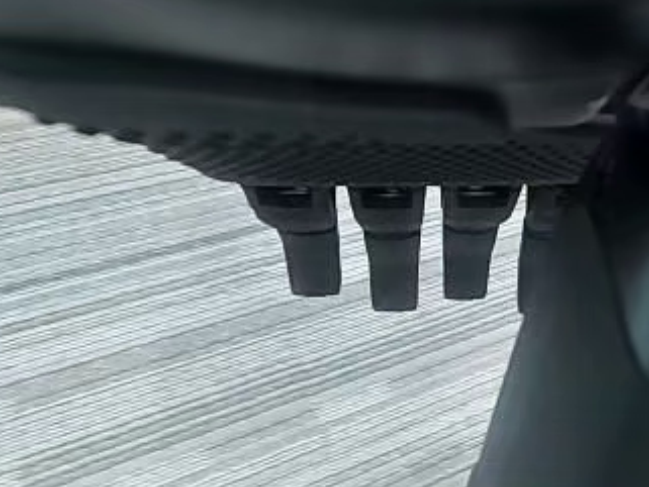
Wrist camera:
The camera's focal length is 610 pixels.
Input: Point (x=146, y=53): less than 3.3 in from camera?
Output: yes
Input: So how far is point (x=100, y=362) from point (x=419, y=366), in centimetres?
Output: roughly 29.0 cm
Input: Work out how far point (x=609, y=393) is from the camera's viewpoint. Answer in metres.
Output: roughly 0.065 m
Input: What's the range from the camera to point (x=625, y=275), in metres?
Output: roughly 0.063 m
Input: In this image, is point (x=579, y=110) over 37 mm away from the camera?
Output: yes
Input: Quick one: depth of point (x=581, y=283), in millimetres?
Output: roughly 69 mm
